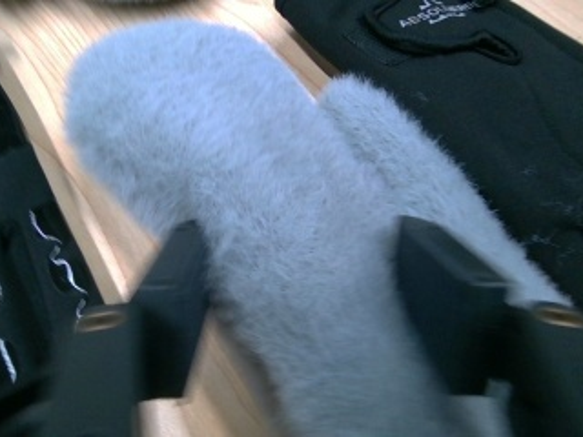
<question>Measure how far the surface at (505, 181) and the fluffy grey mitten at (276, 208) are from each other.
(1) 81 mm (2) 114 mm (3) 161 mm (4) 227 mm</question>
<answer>1</answer>
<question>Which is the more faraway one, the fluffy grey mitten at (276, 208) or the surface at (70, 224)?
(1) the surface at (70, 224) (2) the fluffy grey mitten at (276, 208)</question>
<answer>1</answer>
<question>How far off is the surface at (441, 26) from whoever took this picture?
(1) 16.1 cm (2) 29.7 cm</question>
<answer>1</answer>
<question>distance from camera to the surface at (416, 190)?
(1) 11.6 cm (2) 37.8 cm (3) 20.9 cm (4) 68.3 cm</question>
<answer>1</answer>
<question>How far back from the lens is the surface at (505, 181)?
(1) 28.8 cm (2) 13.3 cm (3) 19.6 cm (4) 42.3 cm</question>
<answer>2</answer>
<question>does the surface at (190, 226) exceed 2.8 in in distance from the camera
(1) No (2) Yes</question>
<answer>2</answer>
